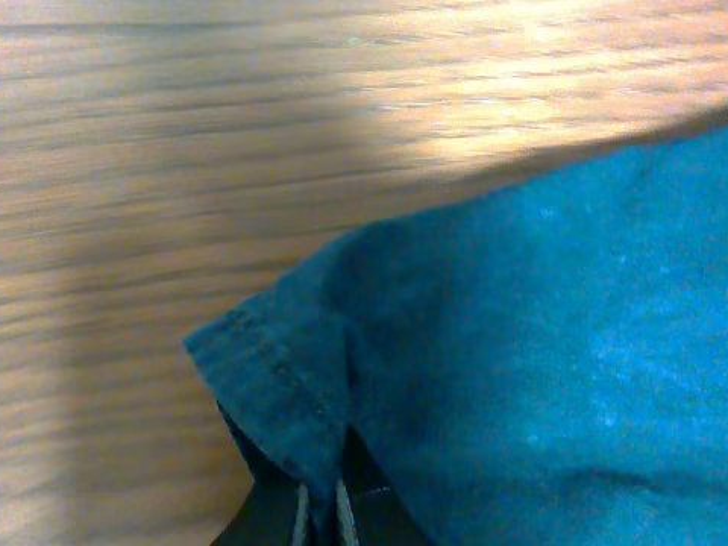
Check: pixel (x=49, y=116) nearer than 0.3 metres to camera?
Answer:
Yes
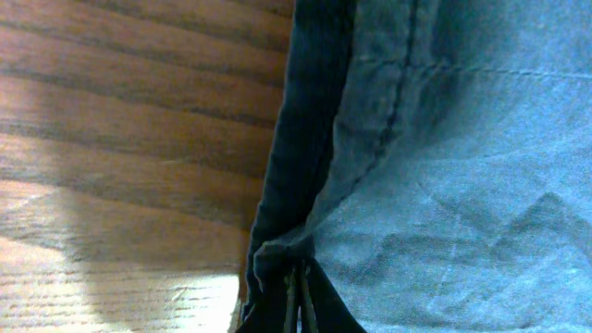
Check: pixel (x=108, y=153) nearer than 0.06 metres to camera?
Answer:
No
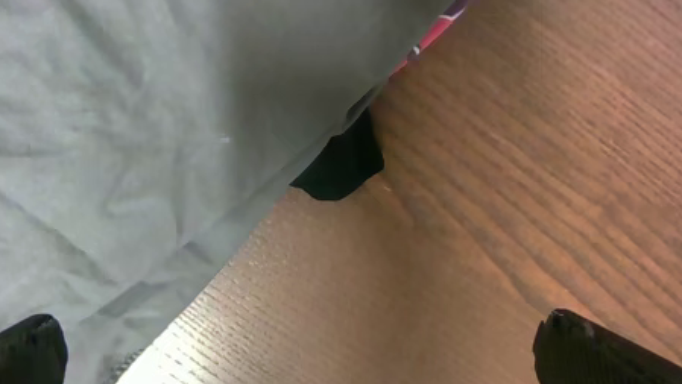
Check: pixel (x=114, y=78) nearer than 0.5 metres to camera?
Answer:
Yes
